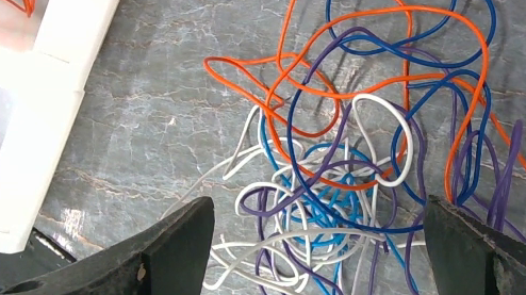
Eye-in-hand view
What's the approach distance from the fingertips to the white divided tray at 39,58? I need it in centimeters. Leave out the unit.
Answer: 10.5
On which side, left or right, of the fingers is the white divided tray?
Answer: left
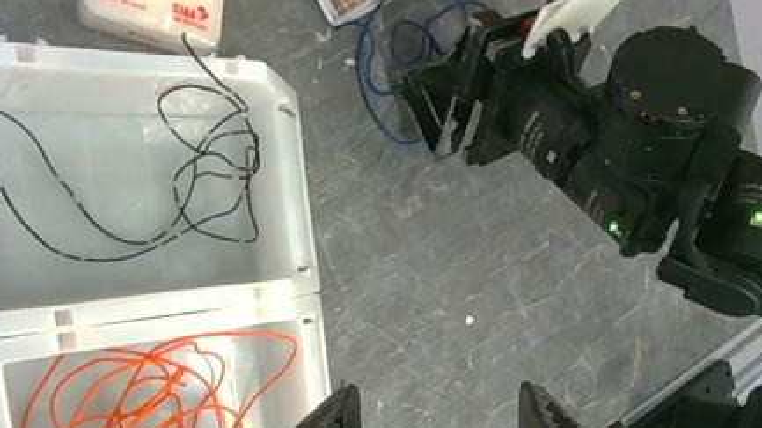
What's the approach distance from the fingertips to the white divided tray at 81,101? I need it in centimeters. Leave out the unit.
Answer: 21.8
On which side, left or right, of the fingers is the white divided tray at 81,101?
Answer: left
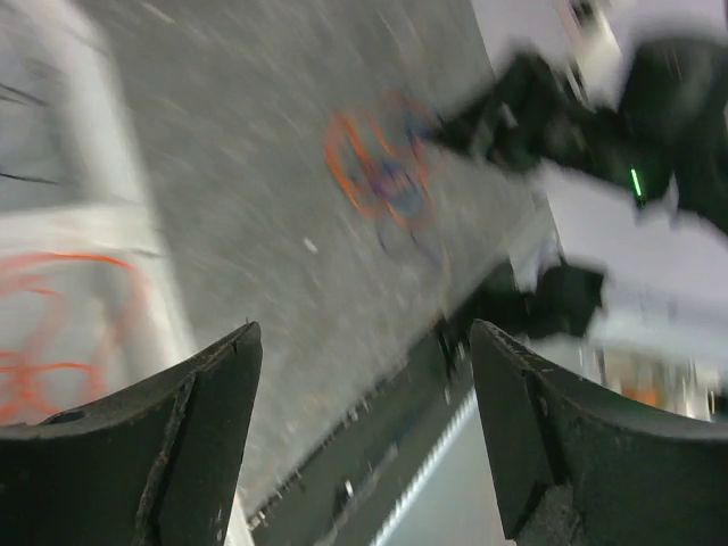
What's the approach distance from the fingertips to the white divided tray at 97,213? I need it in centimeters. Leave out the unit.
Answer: 7.3
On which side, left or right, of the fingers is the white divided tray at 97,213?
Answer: left
